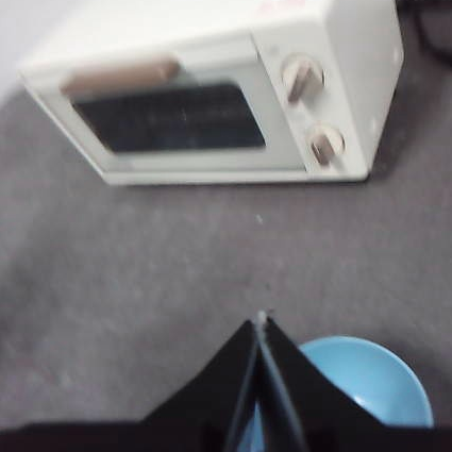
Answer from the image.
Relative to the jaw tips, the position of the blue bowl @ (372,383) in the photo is lower.
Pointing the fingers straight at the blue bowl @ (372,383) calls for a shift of 82 millimeters right and 158 millimeters down.
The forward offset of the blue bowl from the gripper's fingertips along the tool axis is 178 millimeters.
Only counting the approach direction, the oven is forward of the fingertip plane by 346 millimeters.
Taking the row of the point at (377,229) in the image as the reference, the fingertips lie below it.
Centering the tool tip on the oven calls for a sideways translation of 35 millimeters left.
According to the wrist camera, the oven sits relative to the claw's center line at 49 millimeters up.
